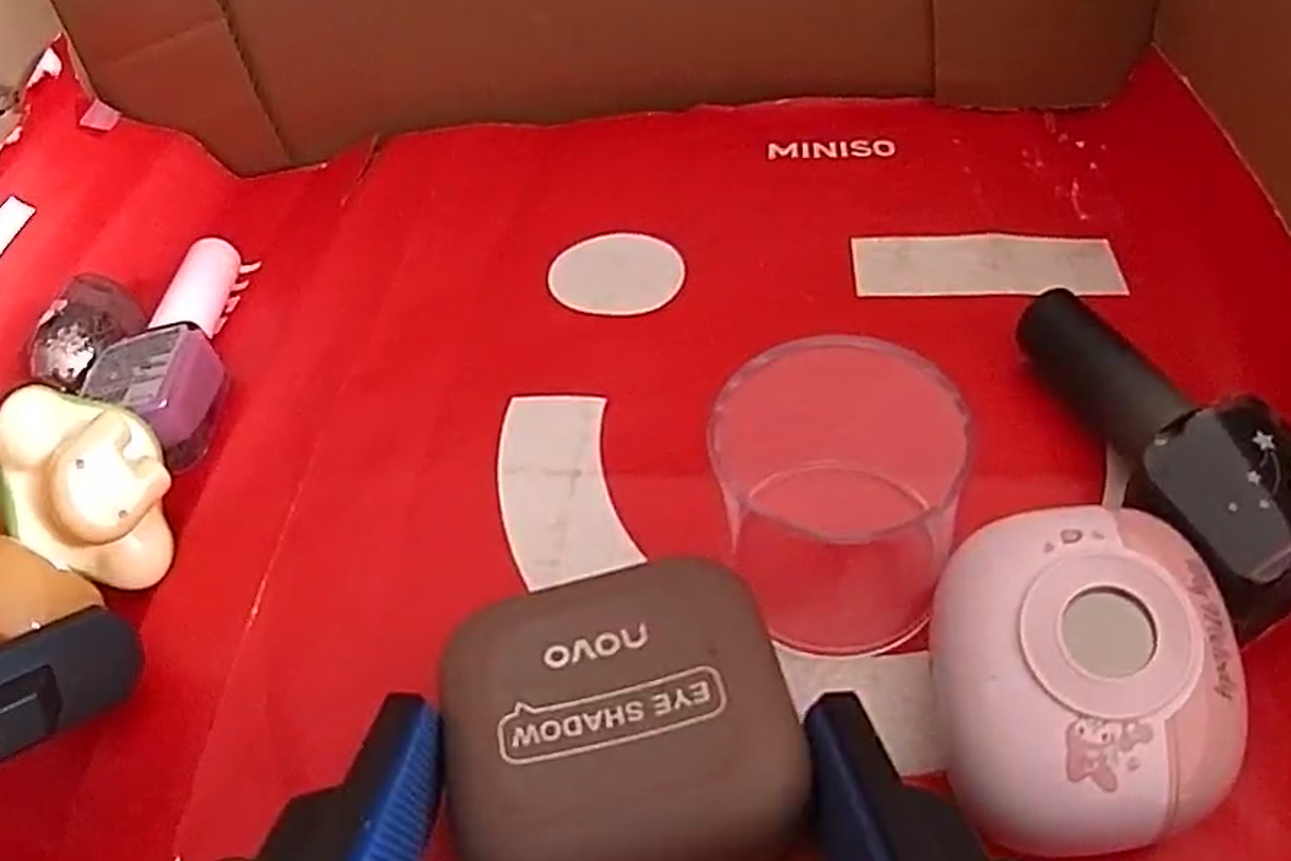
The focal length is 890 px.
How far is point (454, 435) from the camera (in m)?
0.178
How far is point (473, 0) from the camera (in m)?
0.227
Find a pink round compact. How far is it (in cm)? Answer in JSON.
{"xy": [1093, 686], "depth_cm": 9.9}
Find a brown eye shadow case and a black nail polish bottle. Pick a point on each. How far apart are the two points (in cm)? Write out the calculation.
Brown eye shadow case: pixel (625, 732), depth ≈ 11.2 cm
Black nail polish bottle: pixel (1198, 455), depth ≈ 12.2 cm
Difference in the image plane ≈ 10.0 cm
Depth difference = 12.2 − 11.2 = 1.0 cm
Straight-line distance = √(difference in the image plane² + depth difference²) = √(10.0² + 1.0²) = 10.0 cm
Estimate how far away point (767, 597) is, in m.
0.131
